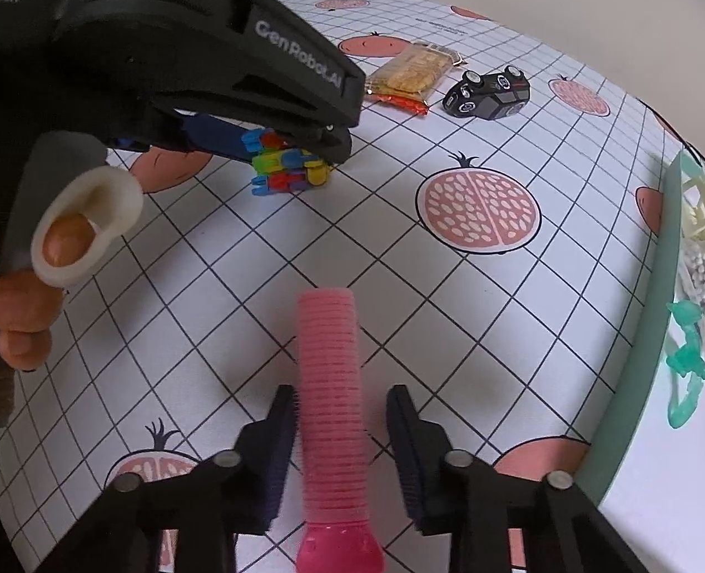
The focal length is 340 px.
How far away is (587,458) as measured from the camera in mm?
106

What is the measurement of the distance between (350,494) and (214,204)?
0.160 meters

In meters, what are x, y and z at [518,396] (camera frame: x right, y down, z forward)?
(0.070, 0.045, 0.125)

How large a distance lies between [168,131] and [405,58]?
0.174 meters

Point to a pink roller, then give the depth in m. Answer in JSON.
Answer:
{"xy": [333, 414], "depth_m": 0.107}

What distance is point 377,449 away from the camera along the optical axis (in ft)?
0.390

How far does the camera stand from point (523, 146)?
0.636ft

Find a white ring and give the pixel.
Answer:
[85,230]

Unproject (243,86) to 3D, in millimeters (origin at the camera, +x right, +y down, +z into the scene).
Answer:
(-27, -52, 74)

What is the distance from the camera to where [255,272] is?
0.513ft

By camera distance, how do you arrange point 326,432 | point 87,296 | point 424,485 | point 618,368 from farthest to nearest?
point 87,296 > point 618,368 > point 326,432 > point 424,485

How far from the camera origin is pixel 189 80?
0.065 metres

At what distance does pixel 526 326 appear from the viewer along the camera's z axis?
0.139 metres

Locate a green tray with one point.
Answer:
(633, 447)

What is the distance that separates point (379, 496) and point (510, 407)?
64 mm

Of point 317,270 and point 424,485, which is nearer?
point 424,485

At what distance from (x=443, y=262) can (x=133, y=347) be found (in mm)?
155

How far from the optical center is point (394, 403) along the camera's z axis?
0.354ft

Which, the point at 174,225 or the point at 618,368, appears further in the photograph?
the point at 174,225

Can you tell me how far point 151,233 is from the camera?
172 millimetres
